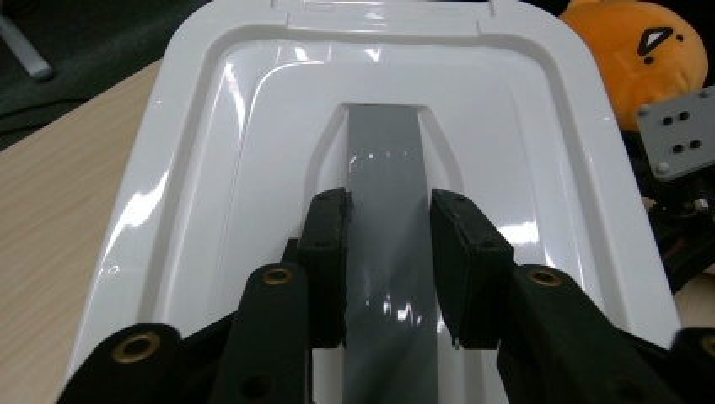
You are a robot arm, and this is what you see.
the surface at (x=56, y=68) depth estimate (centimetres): 136.1
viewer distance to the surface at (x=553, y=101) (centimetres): 19.5
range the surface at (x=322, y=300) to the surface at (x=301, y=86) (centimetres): 14.4
